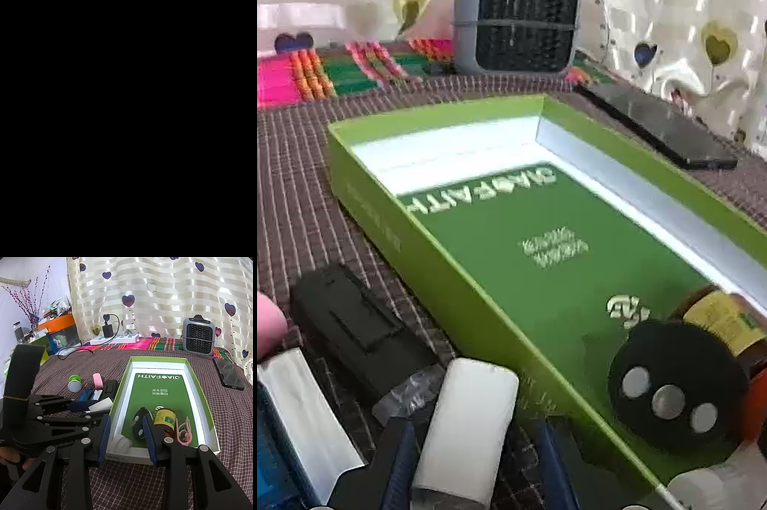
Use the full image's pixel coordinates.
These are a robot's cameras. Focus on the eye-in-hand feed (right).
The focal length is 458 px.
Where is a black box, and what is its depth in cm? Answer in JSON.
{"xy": [363, 339], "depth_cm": 13.9}
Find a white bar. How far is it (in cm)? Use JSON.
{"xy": [308, 424], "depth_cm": 13.1}
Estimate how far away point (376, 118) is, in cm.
21.6
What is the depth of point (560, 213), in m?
0.231
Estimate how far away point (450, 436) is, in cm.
11.0
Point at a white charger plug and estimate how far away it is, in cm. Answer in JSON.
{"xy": [464, 439], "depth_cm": 11.0}
